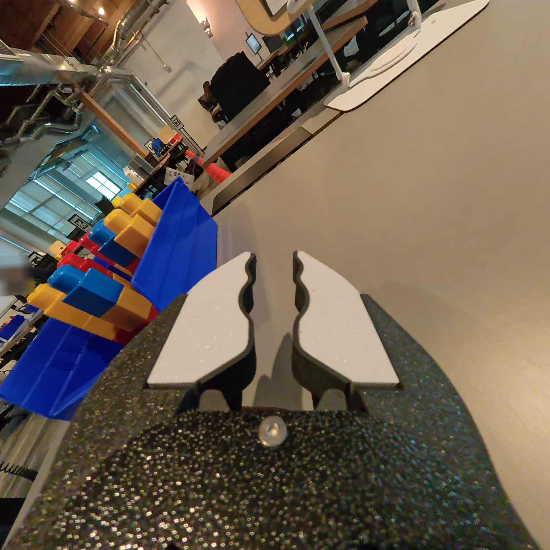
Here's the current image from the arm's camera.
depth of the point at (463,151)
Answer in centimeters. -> 19.7
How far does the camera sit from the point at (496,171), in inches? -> 6.6
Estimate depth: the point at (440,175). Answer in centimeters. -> 19.7
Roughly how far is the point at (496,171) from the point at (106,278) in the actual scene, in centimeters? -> 37.0
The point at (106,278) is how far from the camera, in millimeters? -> 259
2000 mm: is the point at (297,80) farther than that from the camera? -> No
